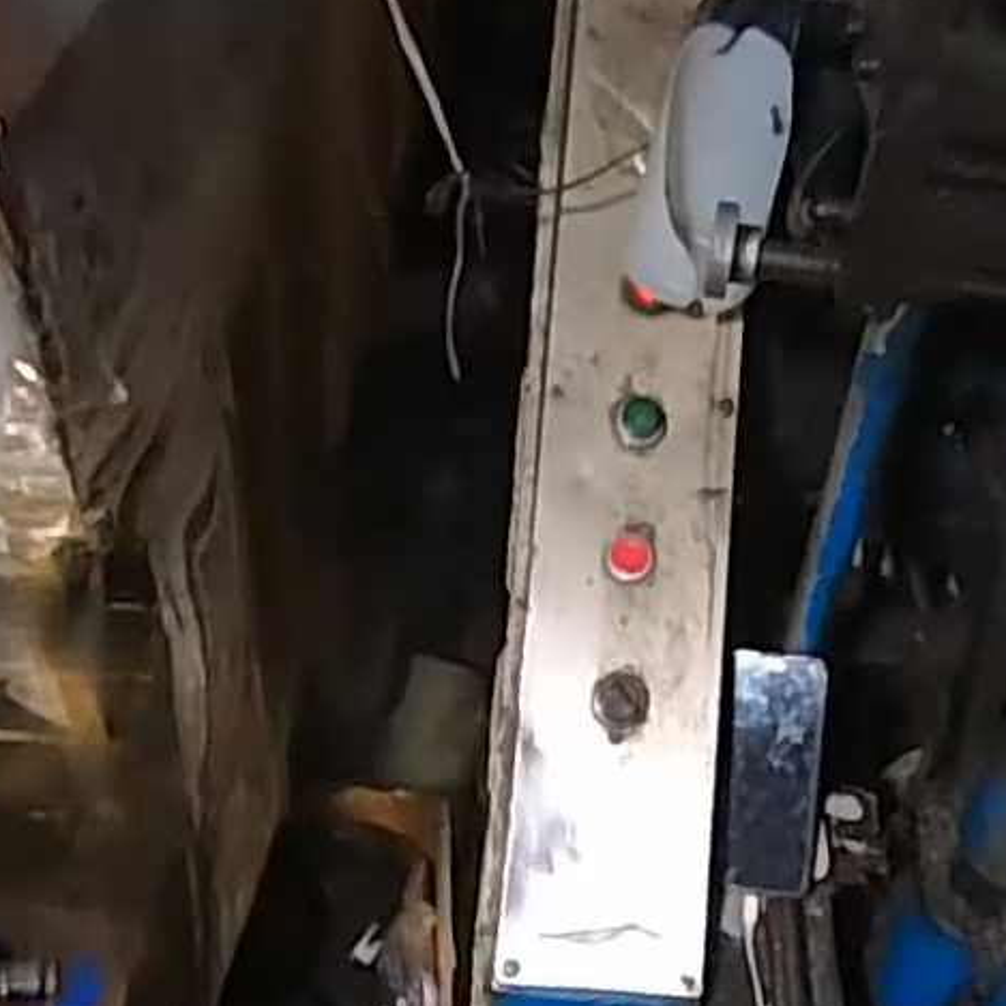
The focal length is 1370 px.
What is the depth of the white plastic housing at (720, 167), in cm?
82.6
